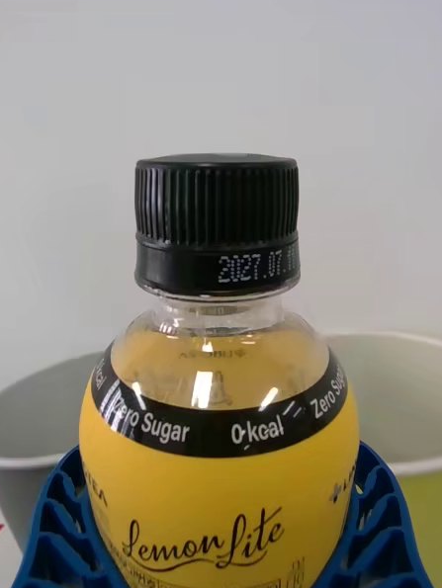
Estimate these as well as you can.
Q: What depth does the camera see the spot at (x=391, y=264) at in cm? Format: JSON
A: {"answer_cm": 35}
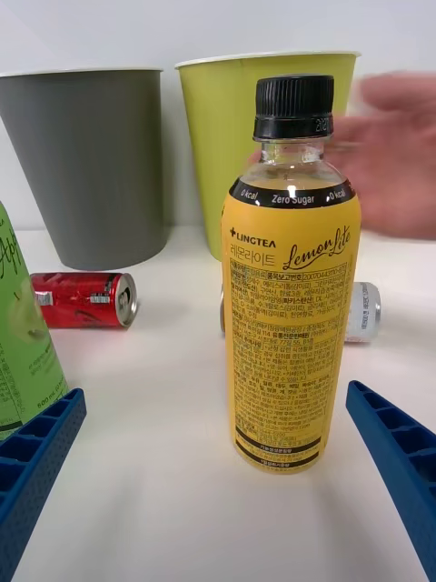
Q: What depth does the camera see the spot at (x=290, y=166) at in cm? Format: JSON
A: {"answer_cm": 14}
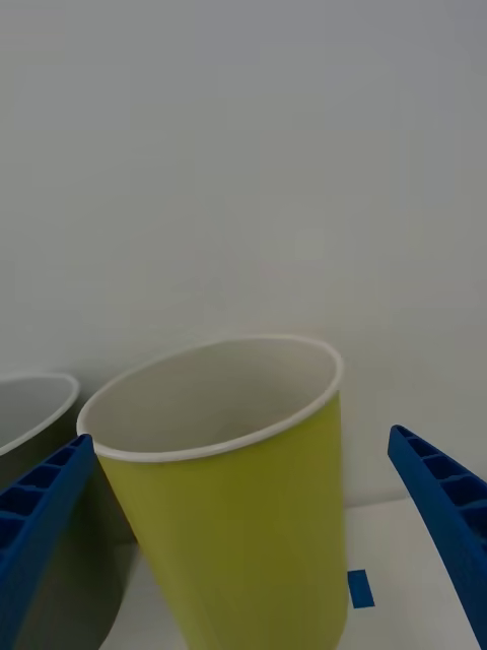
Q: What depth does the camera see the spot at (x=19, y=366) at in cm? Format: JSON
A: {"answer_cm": 39}
